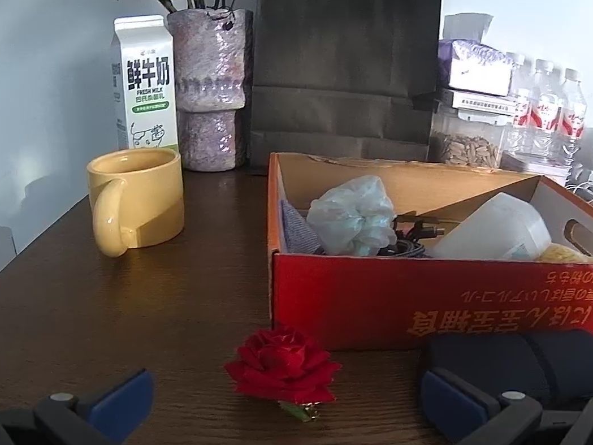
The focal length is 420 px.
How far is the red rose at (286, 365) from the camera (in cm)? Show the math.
Actual size: about 5.4 cm
Opposite edges: (236, 355), (334, 375)
Size in the image = sqrt((334 - 236)^2 + (375 - 355)^2) = 100 px
Distance from the camera = focal length * actual size / size in the image = 420 * 5.4 / 100 = 22.7 cm
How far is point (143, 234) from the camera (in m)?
0.381
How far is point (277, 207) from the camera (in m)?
0.301
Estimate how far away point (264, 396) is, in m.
0.208
